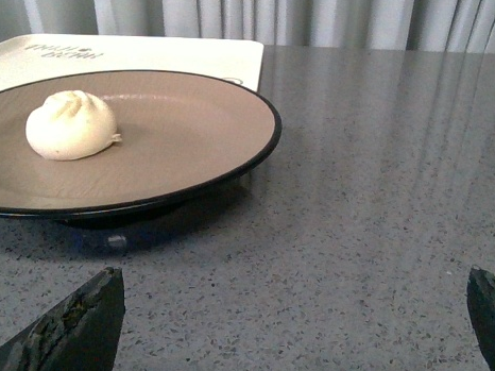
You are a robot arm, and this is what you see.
(1) Would you say the plate seen at (195, 132) is left or right of the gripper?
Solution: left
(2) How far forward along the approach axis does the plate seen at (195, 132) sit relative to the gripper's fingertips (mm)?
Solution: 222 mm
